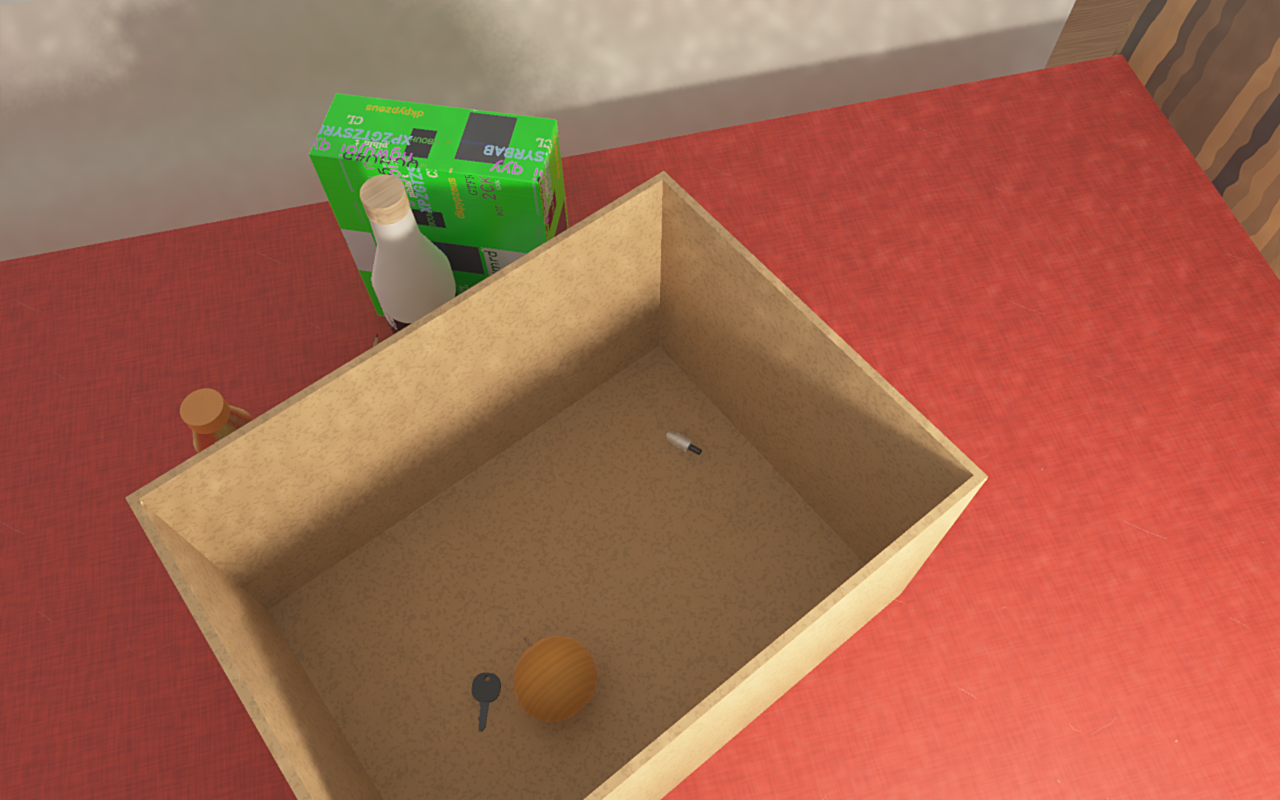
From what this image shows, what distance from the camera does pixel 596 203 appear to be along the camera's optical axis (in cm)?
94.5

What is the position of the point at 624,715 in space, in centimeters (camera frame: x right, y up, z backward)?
(-1.1, -23.1, -70.5)

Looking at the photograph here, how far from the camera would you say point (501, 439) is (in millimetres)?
793

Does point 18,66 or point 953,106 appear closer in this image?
point 18,66

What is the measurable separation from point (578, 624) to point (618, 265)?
0.275 metres

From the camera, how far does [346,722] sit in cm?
70.3

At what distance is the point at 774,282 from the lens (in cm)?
62.7

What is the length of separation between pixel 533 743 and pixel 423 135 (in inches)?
17.74

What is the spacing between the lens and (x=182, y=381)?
0.848 metres

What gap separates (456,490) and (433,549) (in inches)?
2.09

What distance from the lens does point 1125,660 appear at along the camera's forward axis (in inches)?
28.57

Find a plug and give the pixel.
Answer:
(682, 442)

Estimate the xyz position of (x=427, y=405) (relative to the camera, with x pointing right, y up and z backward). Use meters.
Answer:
(-0.151, -0.004, -0.683)

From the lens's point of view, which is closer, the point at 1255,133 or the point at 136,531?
the point at 136,531

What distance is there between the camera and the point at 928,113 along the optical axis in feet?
3.286

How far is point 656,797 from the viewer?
650 mm

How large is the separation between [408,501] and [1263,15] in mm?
853

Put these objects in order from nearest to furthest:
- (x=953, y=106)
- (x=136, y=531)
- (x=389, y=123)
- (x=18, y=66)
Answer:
(x=389, y=123), (x=136, y=531), (x=18, y=66), (x=953, y=106)
